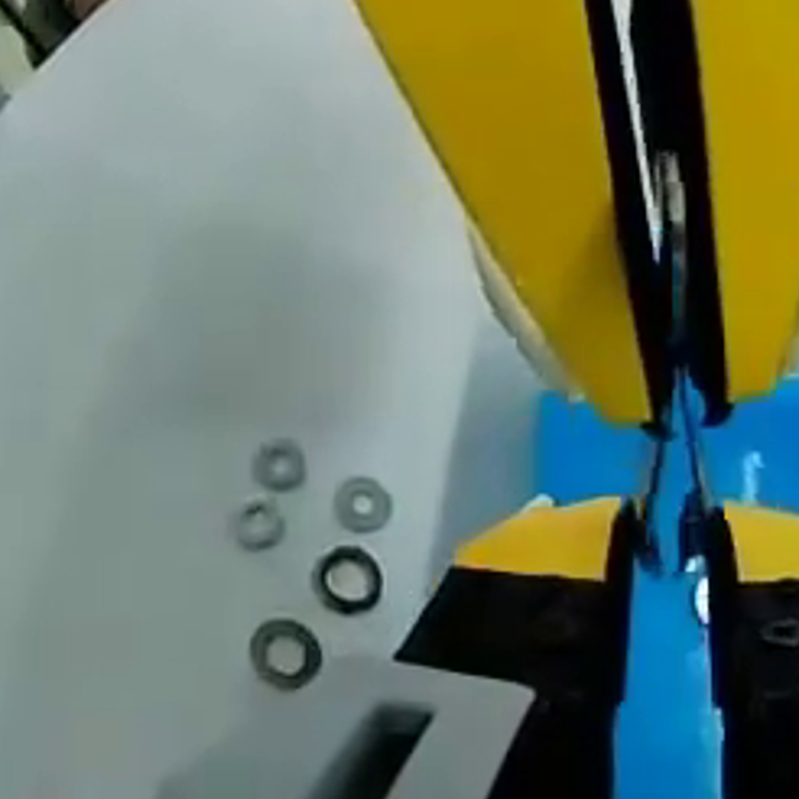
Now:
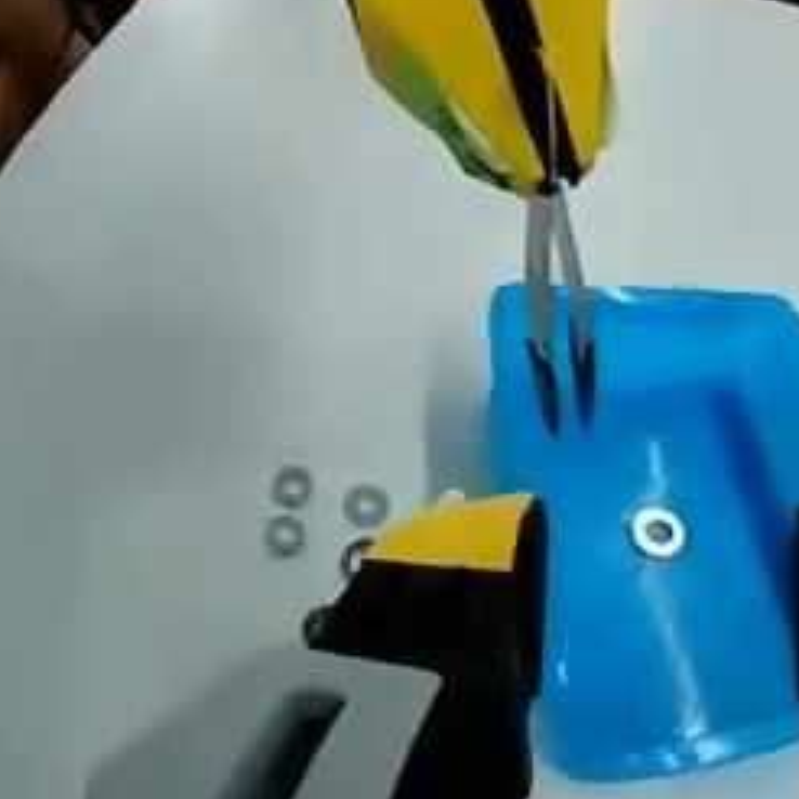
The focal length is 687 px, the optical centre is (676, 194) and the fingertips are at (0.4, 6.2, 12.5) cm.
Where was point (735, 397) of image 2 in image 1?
out of view
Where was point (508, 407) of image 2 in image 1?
[562, 403]
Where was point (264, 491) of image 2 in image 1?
[246, 468]
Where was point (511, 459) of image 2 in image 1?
[551, 460]
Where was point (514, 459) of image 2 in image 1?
[554, 460]
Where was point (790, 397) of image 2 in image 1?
out of view
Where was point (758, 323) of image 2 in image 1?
out of view
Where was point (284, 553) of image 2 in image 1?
[253, 549]
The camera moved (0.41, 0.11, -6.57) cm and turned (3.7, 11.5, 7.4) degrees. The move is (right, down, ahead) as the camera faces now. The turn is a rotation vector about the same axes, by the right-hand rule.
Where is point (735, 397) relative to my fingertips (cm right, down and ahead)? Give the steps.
Match in image 1: out of view, so can't triangulate
Depth ≈ 28.4 cm
Right of the camera ≈ 2.5 cm
Down from the camera ≈ 8.7 cm
From the fingertips = (right, down, depth) - fingertips = (2.5, 8.7, 28.4) - (0.4, 6.2, 12.5) = (2.1, 2.5, 15.9) cm
Between the fingers? no
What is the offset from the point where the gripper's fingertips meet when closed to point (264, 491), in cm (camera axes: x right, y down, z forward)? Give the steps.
Match in image 1: (246, 468)
Lens distortion: large, but it has little effect on this depth
Corrected for the turn = (246, 468) rotated by (-3.7, -11.5, -7.4) degrees = (56, 647)
Shift in x = 56 - 264 = -208 px
Pixels from centre = 56 - 676 = -620 px
Depth = (focal length * move right - pixels from centre * move ahead) / shift = (687 * 0.41 - (-620) * (-6.57)) / (-208) = (281.67 - 4073.4) / (-208) = -3791.73 / (-208) = 18.2 cm
Right of the camera ≈ -13.6 cm
Down from the camera ≈ 9.8 cm
From the fingertips = (right, down, depth) - fingertips = (-13.6, 9.8, 18.2) - (0.4, 6.2, 12.5) = (-14.0, 3.6, 5.7) cm
Between the fingers? no
